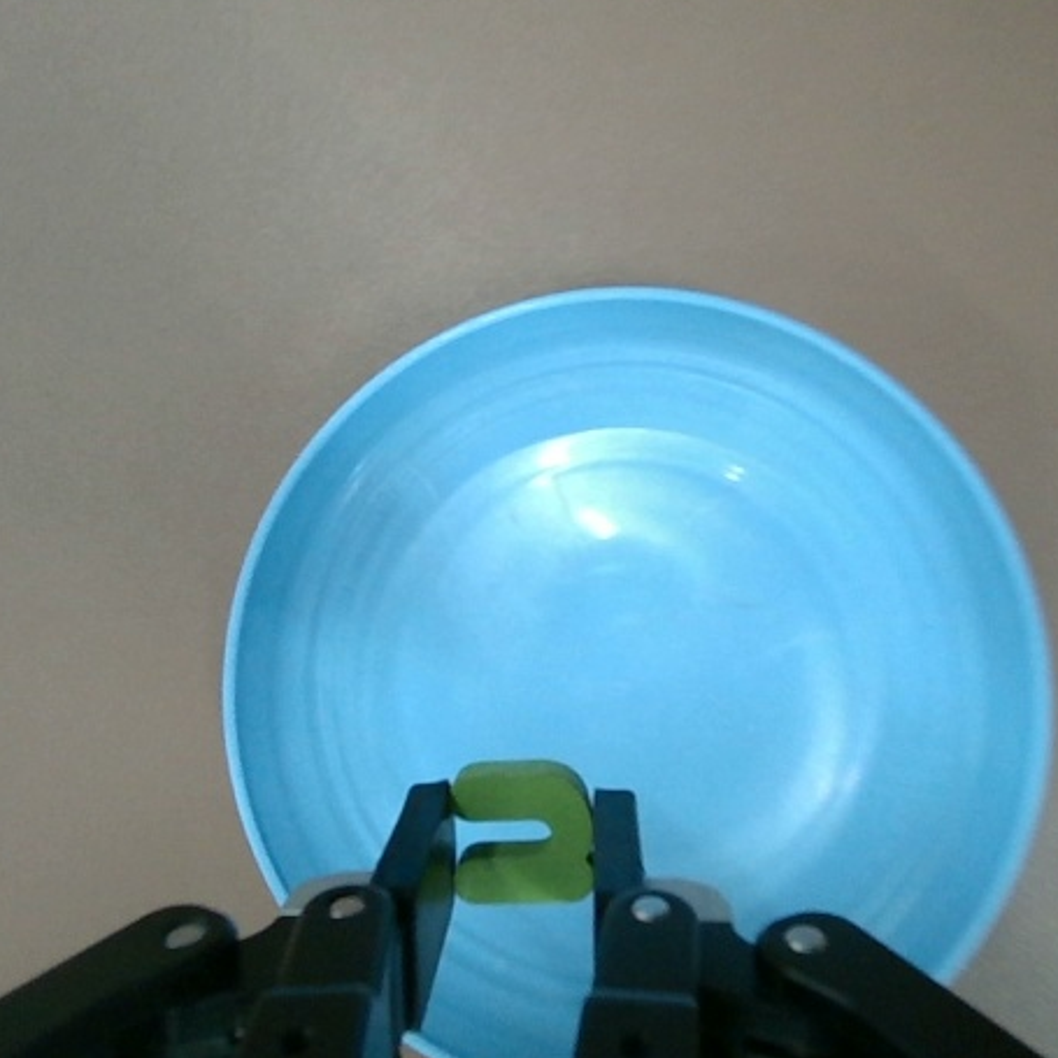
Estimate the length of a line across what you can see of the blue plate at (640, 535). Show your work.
Real size ≈ 19.4 cm
Edges: (244, 564), (1047, 663)
Size in the image = sqrt((1047 - 244)^2 + (663 - 564)^2) = 809 px
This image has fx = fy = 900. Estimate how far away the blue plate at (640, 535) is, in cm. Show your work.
Distance from the camera = focal length * real size / size in the image = 900 * 19.4 / 809 = 21.6 cm
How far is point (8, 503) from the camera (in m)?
0.256
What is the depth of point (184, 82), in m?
0.256
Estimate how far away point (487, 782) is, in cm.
15.4
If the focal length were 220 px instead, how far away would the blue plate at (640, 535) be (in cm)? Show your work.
Distance from the camera = focal length * real size / size in the image = 220 * 19.4 / 809 = 5.3 cm
